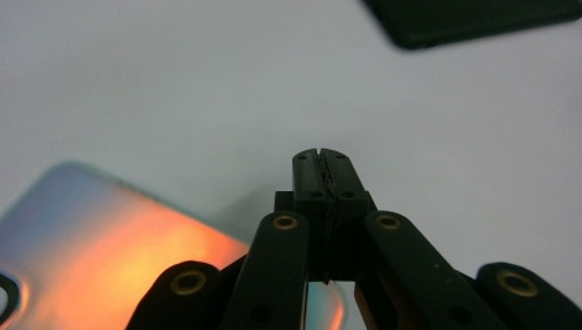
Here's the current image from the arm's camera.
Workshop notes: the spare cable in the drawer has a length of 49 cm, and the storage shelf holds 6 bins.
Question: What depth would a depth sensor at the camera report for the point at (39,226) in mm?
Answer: 132

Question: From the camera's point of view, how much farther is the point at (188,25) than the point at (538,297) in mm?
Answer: 151

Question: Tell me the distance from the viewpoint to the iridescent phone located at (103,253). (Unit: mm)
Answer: 127

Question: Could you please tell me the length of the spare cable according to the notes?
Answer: 49 cm

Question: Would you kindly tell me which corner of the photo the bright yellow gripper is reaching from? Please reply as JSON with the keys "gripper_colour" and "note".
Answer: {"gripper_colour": "black", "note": "The gripper is not yellow, and it reaches in from the bottom edge rather than a corner."}

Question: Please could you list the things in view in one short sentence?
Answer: A gripper, a shiny phone-like object and a dark flat object with a rounded corner are in view over a pale surface.

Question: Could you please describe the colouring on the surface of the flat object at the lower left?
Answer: Shiny orange glow fading to blue-grey

